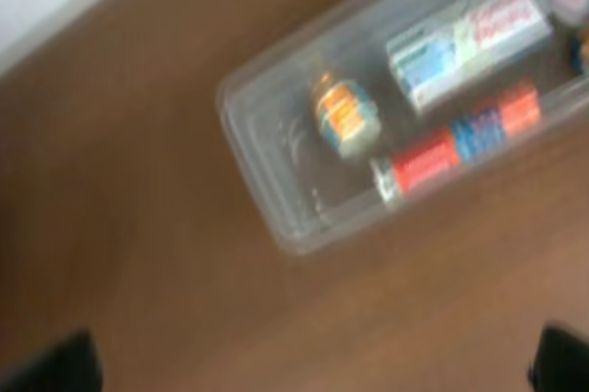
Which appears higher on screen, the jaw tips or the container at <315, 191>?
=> the container at <315, 191>
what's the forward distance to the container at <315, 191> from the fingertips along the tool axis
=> 11.8 inches
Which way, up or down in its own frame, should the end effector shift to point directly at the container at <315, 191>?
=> down
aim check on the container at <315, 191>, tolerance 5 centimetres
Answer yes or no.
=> no
